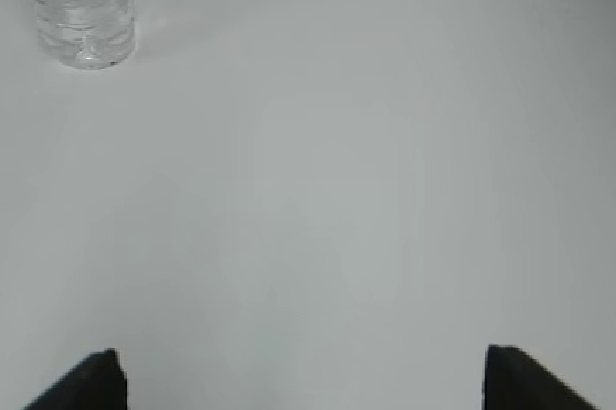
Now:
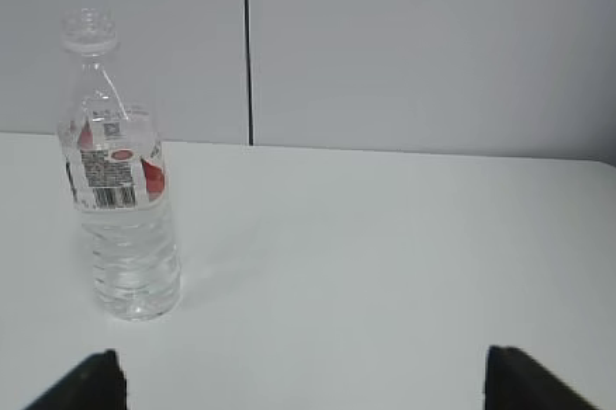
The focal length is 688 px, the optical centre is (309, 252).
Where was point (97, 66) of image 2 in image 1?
out of view
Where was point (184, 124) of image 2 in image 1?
out of view
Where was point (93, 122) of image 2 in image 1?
out of view
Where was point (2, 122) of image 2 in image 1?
out of view
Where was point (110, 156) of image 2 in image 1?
out of view
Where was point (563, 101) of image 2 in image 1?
out of view
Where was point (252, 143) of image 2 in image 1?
out of view
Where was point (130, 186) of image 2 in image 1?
out of view
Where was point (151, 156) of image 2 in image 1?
out of view
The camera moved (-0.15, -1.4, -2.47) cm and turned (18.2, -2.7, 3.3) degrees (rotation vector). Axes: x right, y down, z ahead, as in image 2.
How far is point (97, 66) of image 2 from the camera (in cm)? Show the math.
Same point in image 1: out of view, so can't triangulate
Depth by eye ~ 41.8 cm
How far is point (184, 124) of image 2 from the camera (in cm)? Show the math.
Same point in image 1: out of view, so can't triangulate
Depth by eye ~ 72.3 cm
